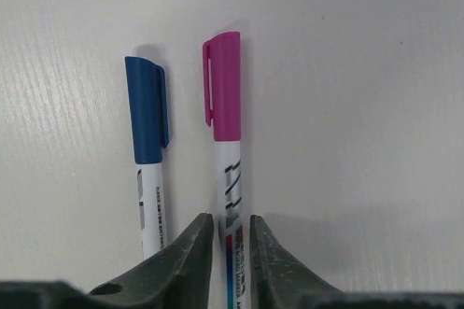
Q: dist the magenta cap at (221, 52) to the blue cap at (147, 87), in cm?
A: approximately 3.2 centimeters
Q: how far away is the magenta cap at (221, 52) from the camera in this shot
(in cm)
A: approximately 13.5 centimeters
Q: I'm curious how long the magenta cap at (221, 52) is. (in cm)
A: approximately 3.9 centimeters
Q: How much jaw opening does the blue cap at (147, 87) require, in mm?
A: approximately 14 millimeters
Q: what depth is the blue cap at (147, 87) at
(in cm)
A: approximately 14.1 centimeters
